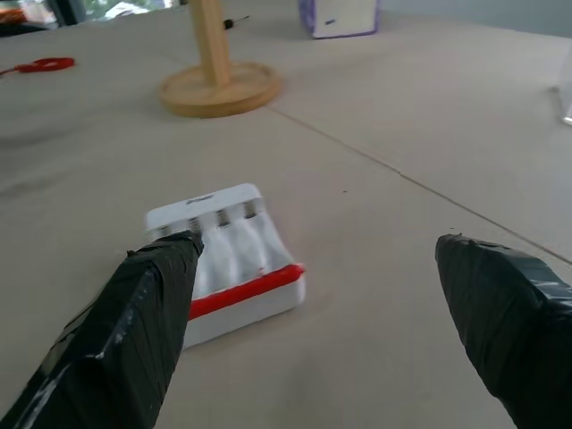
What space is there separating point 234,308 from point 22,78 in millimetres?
498

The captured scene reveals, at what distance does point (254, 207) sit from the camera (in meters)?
0.188

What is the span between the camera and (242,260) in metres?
0.162

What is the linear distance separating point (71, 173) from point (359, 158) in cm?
21.7

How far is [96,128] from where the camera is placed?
12.94 inches

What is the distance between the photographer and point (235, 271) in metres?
0.157

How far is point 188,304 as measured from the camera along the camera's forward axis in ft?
0.293

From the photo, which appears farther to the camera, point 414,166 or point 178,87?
point 178,87

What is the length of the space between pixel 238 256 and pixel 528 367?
0.395 ft

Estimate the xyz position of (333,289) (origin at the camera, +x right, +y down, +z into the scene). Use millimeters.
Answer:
(26, 36, 170)

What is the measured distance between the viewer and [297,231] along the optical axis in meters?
0.205

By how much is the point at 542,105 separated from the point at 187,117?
1.027 ft

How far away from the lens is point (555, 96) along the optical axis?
0.310 metres

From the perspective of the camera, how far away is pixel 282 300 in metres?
0.157

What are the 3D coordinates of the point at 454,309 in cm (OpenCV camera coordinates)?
(4.5, 2.5, 9.1)

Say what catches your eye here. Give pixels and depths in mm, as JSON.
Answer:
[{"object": "white battery holder", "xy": [228, 259], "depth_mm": 163}]

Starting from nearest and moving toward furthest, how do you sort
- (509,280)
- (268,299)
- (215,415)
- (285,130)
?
(509,280) < (215,415) < (268,299) < (285,130)

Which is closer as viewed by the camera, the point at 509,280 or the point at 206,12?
the point at 509,280
